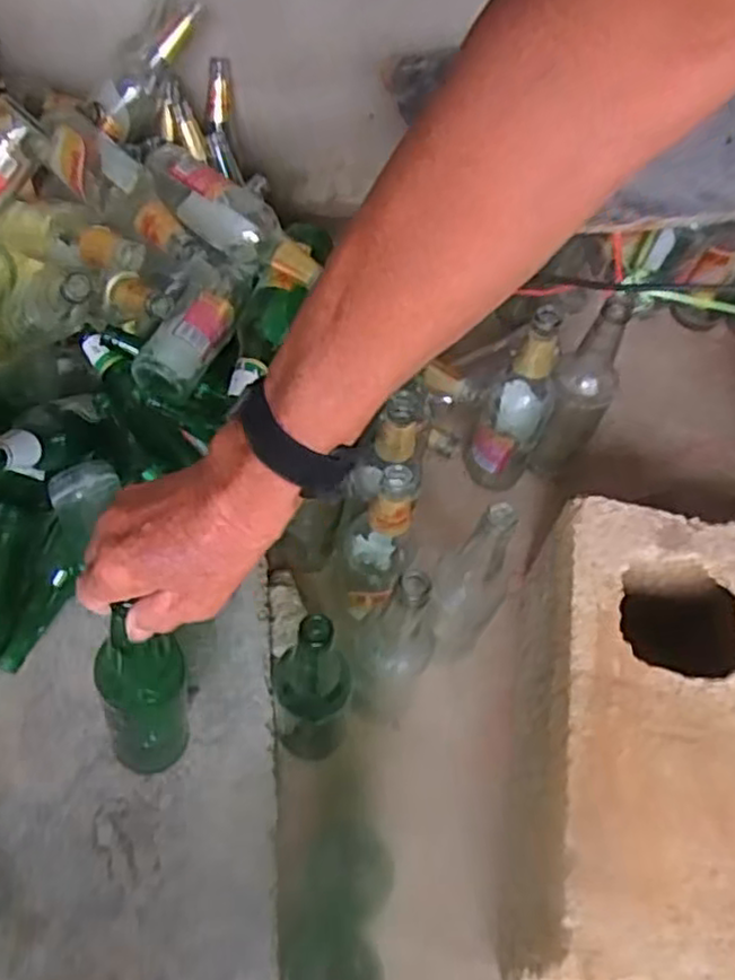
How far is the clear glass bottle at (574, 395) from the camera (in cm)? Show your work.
Edges: (611, 295), (559, 469)
Actual size: about 19.3 cm
Size in the image = sqrt((611 - 559)^2 + (469 - 295)^2) = 182 px
Focal length: about 770 px
Distance = focal length * actual size / size in the image = 770 * 19.3 / 182 = 81.7 cm
